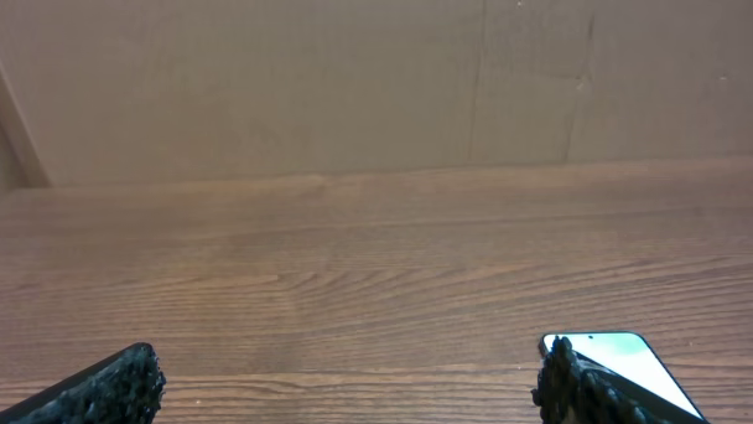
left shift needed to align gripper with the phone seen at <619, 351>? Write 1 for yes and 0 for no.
0
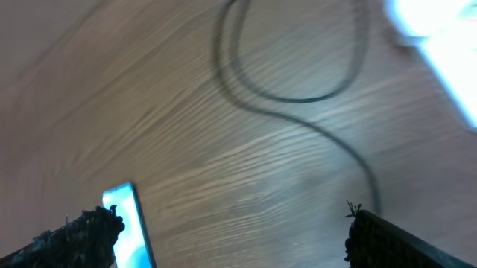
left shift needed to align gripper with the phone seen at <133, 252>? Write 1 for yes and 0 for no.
1
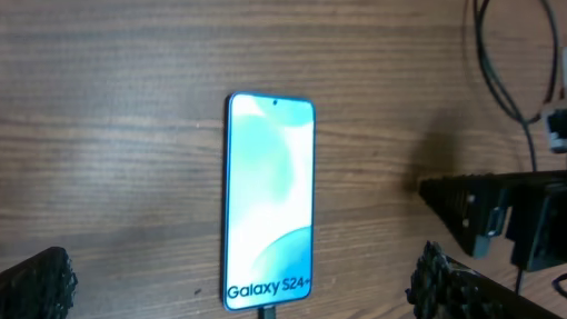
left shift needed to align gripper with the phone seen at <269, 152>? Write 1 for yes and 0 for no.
0
